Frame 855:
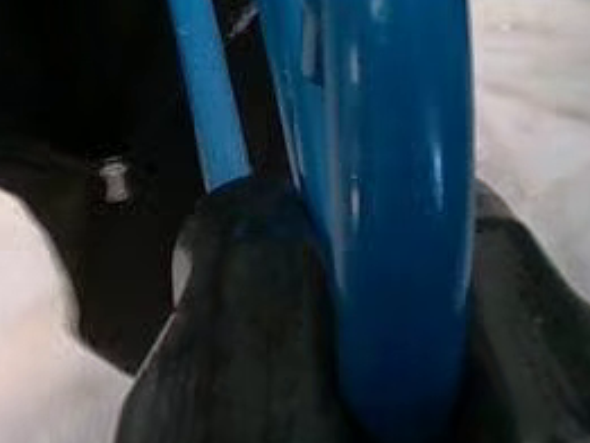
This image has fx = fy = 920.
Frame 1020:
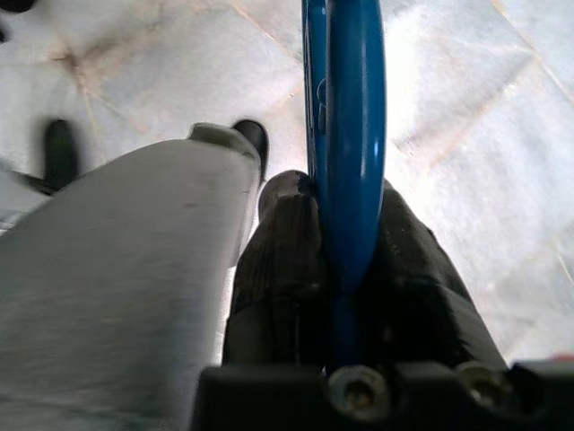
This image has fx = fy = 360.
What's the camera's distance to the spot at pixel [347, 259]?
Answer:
61mm
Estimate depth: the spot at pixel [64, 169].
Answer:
589mm
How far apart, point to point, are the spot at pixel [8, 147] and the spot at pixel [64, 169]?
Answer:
96mm
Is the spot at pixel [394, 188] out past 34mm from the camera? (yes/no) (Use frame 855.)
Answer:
yes
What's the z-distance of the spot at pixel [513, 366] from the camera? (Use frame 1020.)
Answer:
62mm
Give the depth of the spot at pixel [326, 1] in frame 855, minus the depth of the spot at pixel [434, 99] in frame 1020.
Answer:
-529mm
